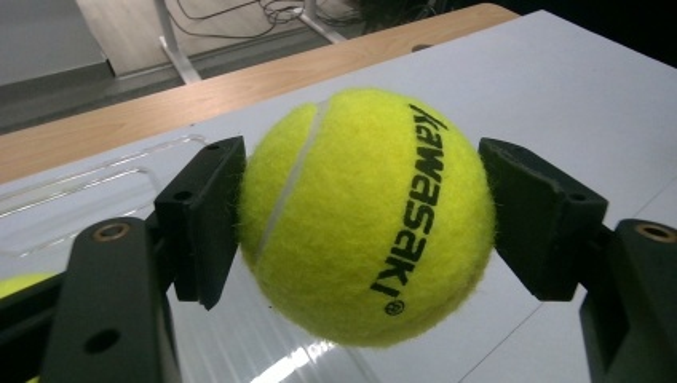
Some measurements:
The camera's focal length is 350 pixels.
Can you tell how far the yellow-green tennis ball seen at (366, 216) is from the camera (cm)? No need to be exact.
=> 7 cm
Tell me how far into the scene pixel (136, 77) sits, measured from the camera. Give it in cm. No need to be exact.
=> 150 cm
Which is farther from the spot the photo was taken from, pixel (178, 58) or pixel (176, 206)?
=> pixel (178, 58)
